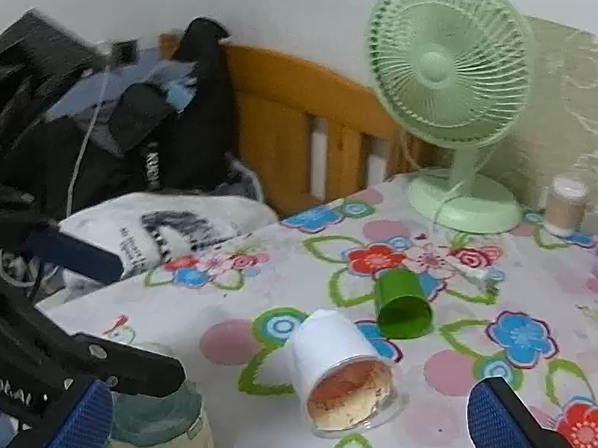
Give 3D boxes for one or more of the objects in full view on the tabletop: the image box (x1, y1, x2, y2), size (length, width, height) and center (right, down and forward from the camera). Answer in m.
- white cup: [285, 310, 397, 436], [0.077, 0.063, 0.070], [0.032, 0.111, 0.338] m

